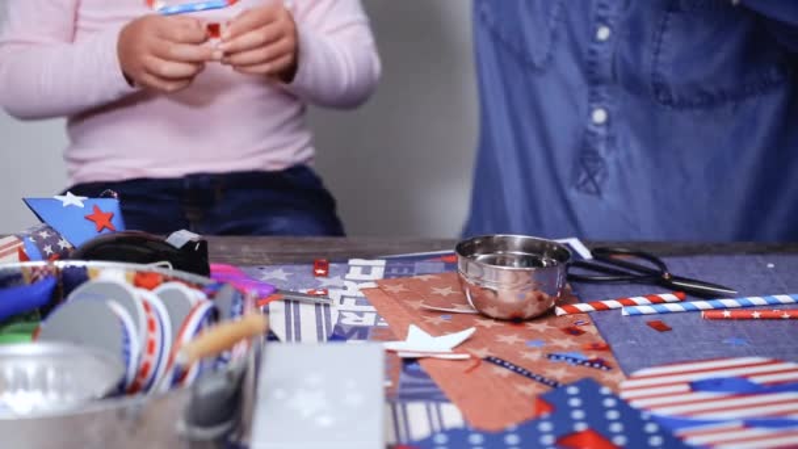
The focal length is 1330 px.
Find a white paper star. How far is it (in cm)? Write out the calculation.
Position in the image: (428, 342)
Endpoints: (385, 345), (473, 334)
Size in the image = √((473 − 385)² + (345 − 334)²) = 89 px
Actual size ≈ 7.4 cm
Depth = focal length × actual size / size in the image = 1330 × 7.4 / 89 = 110.6 cm
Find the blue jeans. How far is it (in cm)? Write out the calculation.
Position in the image: (226, 202)
Endpoints: (68, 189), (334, 208)
Size in the image = √((334 − 68)² + (208 − 189)²) = 267 px
Actual size ≈ 31.5 cm
Depth = focal length × actual size / size in the image = 1330 × 31.5 / 267 = 156.9 cm
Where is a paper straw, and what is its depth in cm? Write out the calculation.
Position in the image: (618, 303)
Endpoints: (554, 311), (684, 294)
Size in the image = √((684 − 554)² + (311 − 294)²) = 131 px
Actual size ≈ 11.8 cm
Depth = focal length × actual size / size in the image = 1330 × 11.8 / 131 = 119.8 cm
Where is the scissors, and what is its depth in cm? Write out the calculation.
Position in the image: (639, 272)
Endpoints: (572, 261), (736, 292)
Size in the image = √((736 − 572)² + (292 − 261)²) = 167 px
Actual size ≈ 16.3 cm
Depth = focal length × actual size / size in the image = 1330 × 16.3 / 167 = 129.8 cm
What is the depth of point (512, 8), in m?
1.854
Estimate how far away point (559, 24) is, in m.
1.811
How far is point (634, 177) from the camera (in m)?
1.810
